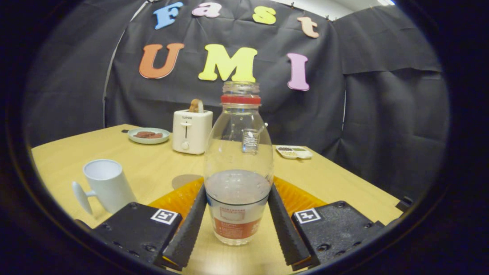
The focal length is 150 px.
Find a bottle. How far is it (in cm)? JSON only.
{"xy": [237, 173], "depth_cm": 9.9}
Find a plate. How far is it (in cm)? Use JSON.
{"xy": [146, 141], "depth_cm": 47.9}
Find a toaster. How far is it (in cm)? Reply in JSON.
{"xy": [191, 122], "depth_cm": 46.2}
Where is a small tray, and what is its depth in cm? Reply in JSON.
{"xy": [291, 151], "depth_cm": 57.4}
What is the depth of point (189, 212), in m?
0.079
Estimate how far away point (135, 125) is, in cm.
80.8
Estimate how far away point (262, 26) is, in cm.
83.2
